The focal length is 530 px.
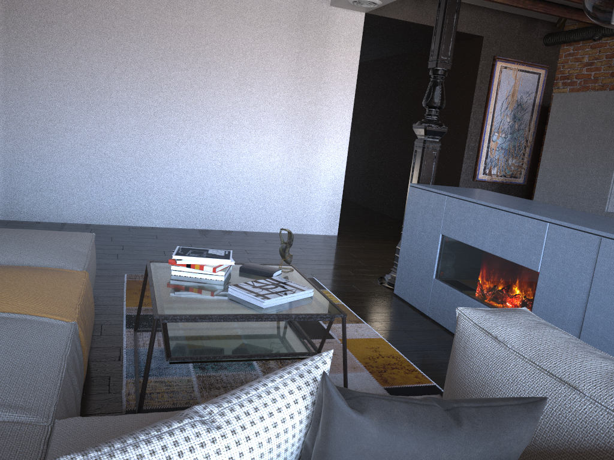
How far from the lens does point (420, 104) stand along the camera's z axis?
7370 mm

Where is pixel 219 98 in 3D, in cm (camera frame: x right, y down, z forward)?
(-88, -136, 534)

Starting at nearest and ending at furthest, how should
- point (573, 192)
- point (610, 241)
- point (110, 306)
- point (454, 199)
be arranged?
1. point (610, 241)
2. point (110, 306)
3. point (454, 199)
4. point (573, 192)

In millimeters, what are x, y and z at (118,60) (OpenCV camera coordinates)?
(-1765, -1623, 4976)

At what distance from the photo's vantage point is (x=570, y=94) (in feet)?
17.7

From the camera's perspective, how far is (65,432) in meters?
1.24

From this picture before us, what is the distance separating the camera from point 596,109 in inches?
201

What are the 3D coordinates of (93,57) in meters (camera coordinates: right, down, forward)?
(-1.97, -1.62, 4.91)

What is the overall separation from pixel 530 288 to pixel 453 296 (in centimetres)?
63

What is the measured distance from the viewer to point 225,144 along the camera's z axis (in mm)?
5456

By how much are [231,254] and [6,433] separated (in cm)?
143

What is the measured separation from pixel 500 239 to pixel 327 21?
3.55 meters

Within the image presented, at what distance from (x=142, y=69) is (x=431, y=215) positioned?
125 inches

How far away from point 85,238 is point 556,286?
2583mm

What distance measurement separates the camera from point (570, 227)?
245 centimetres

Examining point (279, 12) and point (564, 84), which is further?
point (564, 84)

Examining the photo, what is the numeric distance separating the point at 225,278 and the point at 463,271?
1.52 m

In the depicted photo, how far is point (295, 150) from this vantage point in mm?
5700

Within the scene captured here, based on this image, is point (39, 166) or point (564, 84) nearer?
point (39, 166)

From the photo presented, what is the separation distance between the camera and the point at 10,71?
4725 millimetres

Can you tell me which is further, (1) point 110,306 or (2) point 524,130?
(2) point 524,130

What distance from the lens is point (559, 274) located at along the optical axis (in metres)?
2.49

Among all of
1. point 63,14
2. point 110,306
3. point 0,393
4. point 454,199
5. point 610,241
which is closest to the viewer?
point 0,393
